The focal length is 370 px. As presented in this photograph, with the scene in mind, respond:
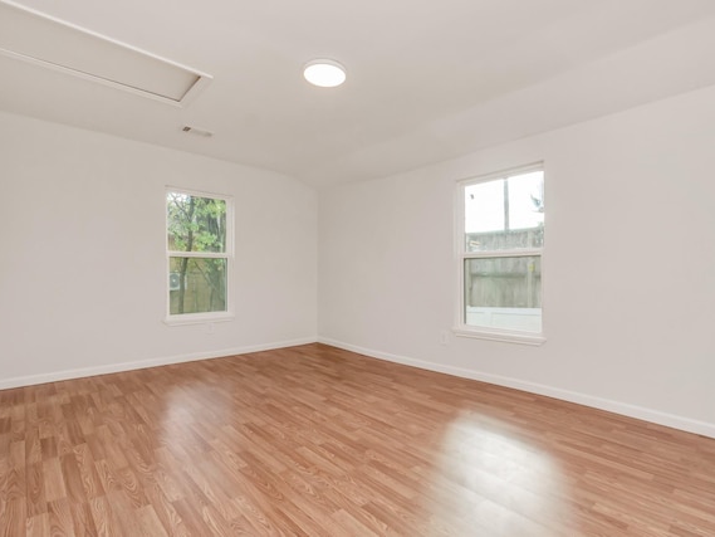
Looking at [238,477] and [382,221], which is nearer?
[238,477]

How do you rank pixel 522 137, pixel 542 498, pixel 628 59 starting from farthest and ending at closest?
pixel 522 137
pixel 628 59
pixel 542 498

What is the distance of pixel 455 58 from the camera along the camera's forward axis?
2553 mm

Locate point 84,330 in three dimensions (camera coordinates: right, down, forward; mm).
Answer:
(-2868, 647, 3844)

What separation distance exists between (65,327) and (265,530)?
11.2 feet

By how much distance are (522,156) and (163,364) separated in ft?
14.8

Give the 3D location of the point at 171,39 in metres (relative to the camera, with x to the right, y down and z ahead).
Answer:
(-1.20, -1.48, 2.37)

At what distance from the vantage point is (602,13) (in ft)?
6.92

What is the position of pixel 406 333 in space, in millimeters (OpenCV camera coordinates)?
(605, 809, 4550)

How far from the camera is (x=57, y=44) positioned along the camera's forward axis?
96.6 inches

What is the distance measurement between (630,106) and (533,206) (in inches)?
41.0

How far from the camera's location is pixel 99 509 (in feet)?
5.62

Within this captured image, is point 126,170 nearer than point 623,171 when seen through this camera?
No

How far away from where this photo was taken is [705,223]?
2.54 metres

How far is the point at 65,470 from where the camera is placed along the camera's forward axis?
2.05 m

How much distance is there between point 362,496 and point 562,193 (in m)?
2.88

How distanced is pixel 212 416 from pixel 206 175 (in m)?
3.12

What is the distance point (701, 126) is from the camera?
2566 millimetres

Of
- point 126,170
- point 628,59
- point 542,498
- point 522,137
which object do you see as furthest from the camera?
point 126,170

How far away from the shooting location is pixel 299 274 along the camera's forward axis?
5.71m

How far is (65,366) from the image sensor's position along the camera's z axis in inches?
147

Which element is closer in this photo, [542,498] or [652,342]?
[542,498]

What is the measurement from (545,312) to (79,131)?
196 inches
